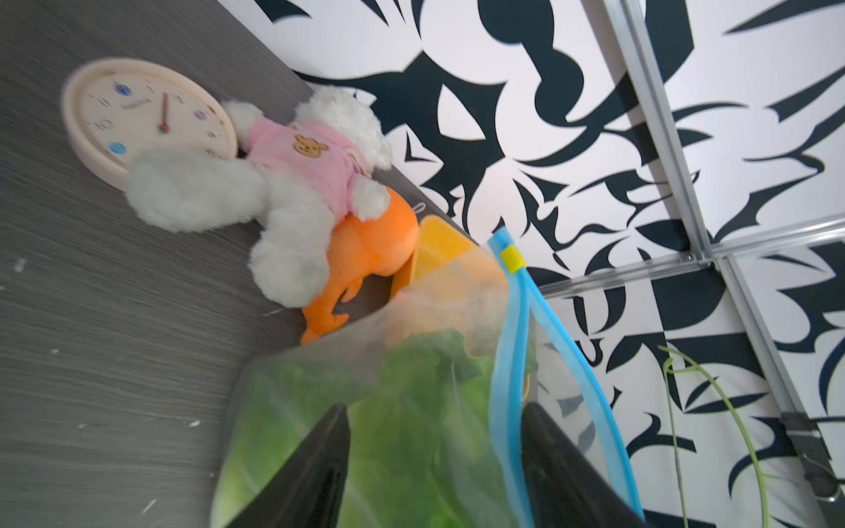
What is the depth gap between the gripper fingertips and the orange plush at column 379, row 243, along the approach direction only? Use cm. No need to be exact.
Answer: Something like 29 cm.
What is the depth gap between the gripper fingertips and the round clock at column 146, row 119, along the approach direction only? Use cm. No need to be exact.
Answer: Something like 24 cm.
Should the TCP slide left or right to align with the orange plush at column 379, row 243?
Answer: The answer is left.
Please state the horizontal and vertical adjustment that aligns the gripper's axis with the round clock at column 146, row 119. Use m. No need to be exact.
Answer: The alignment correction needed for the round clock at column 146, row 119 in the gripper's frame is 0.27 m to the left and 0.07 m up.
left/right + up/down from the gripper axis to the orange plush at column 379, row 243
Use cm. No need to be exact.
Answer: It's 7 cm to the left and 8 cm down.
